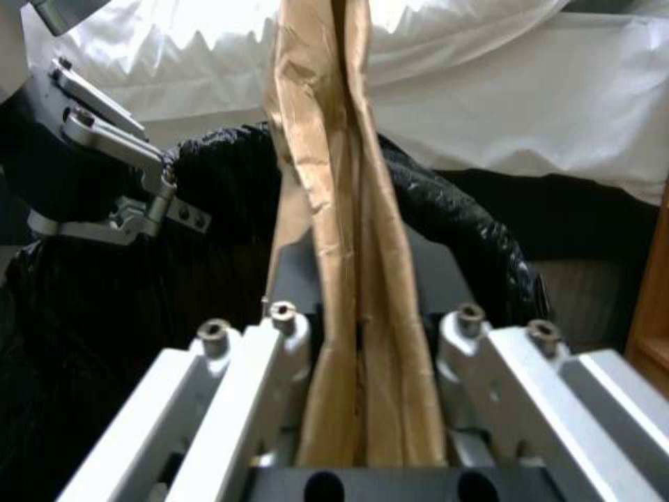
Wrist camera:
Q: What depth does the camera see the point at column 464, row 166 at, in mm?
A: About 567 mm from the camera.
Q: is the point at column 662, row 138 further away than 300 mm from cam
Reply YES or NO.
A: YES
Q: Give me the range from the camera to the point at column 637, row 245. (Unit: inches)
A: Depth: 26.1 in.
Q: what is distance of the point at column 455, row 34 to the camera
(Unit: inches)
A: That's 19.4 in.
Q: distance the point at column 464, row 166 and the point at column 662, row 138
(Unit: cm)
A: About 34.6 cm, straight-line.
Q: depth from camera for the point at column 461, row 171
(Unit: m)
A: Close to 0.580 m.
